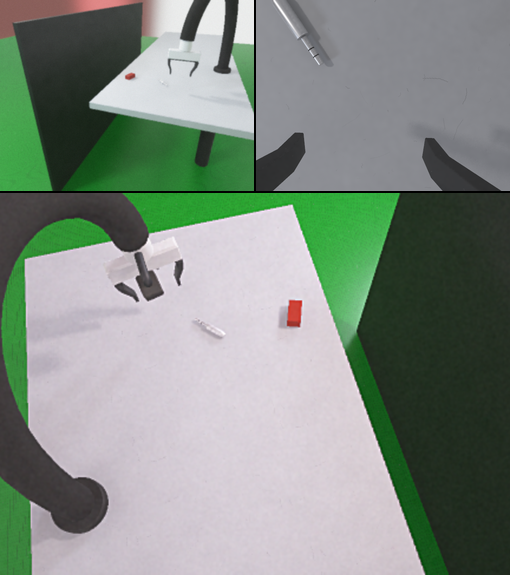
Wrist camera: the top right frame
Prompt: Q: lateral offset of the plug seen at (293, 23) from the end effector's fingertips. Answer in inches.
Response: 2.5 inches left.

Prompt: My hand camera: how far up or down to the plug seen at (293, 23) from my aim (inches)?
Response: 3.1 inches up.

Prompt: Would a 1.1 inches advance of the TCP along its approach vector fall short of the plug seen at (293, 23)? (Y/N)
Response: Y.

